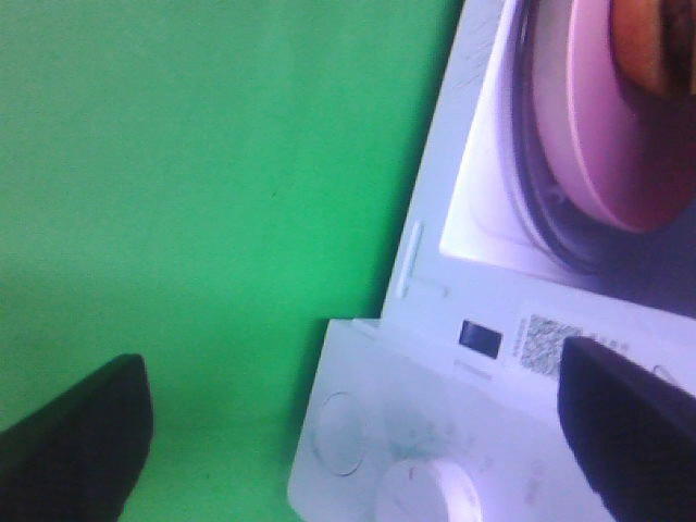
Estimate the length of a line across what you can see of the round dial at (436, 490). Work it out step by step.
Real span ≈ 3.5 cm
Endpoints: (378, 490), (474, 490)
Span in pixels = 474 - 378 = 96 px
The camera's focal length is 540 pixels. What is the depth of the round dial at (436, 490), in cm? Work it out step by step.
Depth = focal length × real span / span in pixels = 540 × 3.5 / 96 = 19.7 cm
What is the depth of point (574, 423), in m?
0.115
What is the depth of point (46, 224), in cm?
19.4
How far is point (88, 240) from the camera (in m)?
0.204
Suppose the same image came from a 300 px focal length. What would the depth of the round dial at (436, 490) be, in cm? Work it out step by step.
Depth = focal length × real span / span in pixels = 300 × 3.5 / 96 = 10.9 cm
